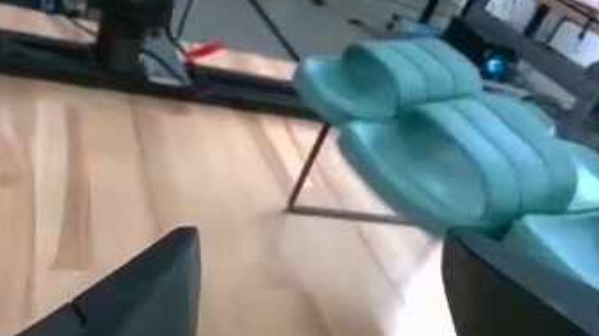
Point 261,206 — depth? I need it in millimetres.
approx. 574 millimetres
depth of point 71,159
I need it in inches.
approx. 20.6 inches
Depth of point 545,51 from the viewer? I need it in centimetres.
approx. 342.2 centimetres
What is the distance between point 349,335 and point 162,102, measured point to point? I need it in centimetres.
approx. 35.4 centimetres
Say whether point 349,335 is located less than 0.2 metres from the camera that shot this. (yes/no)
no
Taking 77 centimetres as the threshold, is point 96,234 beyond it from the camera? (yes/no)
no
